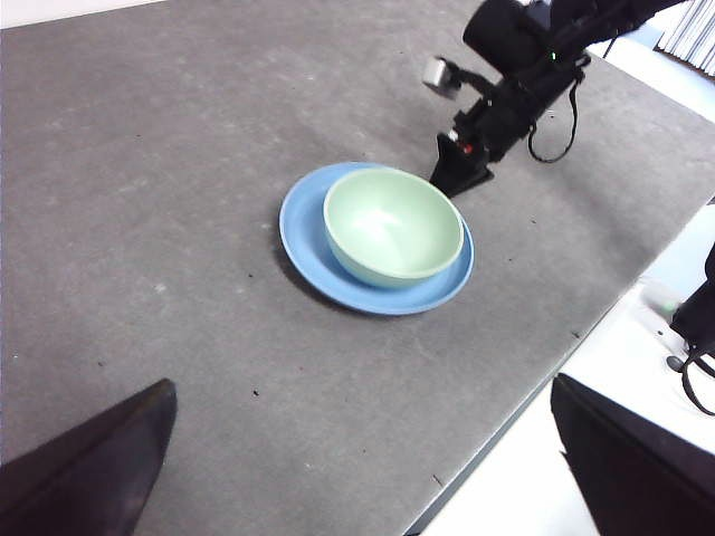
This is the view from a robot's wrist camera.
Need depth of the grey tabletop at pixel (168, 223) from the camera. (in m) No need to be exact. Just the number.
0.51
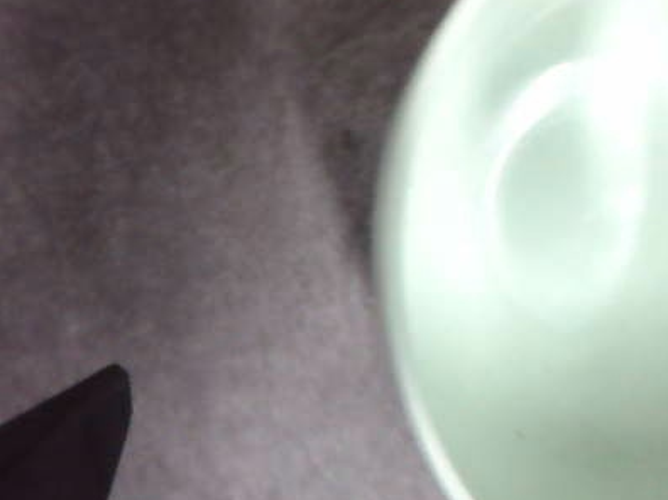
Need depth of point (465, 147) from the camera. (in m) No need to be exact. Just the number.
0.17
